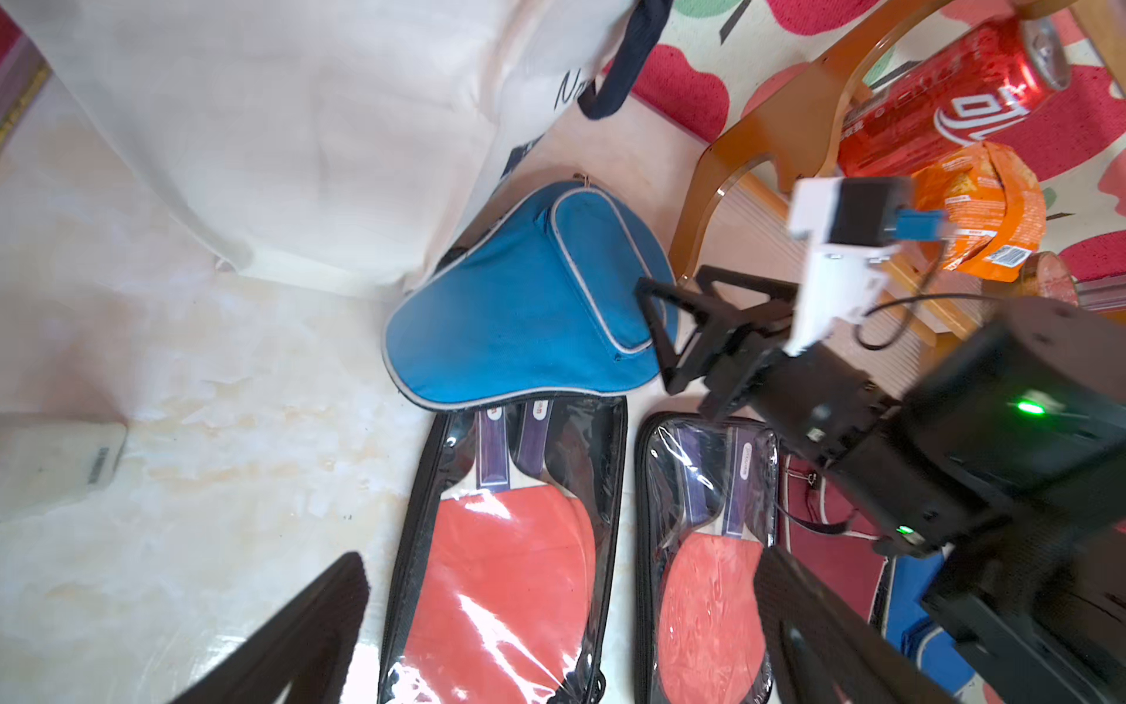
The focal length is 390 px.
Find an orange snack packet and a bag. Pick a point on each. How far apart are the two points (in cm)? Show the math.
Orange snack packet: at (979, 184), depth ≈ 33.2 cm
Bag: at (525, 321), depth ≈ 31.4 cm
Offset in the image plane ≈ 39.7 cm
Depth offset = 33.2 - 31.4 = 1.8 cm
Distance = √(offset in the image plane² + depth offset²) = √(39.7² + 1.8²) = 39.7 cm
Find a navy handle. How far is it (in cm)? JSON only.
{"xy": [494, 458], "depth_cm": 31.7}
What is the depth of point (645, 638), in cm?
34.9
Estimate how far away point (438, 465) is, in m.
0.305
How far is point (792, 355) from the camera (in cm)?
22.7
